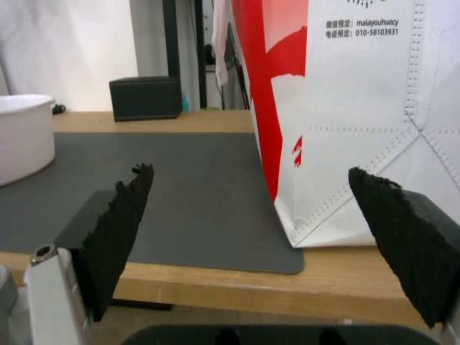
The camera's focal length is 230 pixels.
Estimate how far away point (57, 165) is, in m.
0.499
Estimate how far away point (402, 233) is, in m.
0.090
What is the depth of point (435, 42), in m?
0.212
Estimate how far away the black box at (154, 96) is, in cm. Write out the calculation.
Actual size ≈ 22.1 cm
Edge pixels: (111, 100), (181, 95)
Size in the image = sqrt((181 - 111)^2 + (100 - 95)^2) = 70 px
Distance from the camera = focal length * actual size / size in the image = 230 * 22.1 / 70 = 72.6 cm
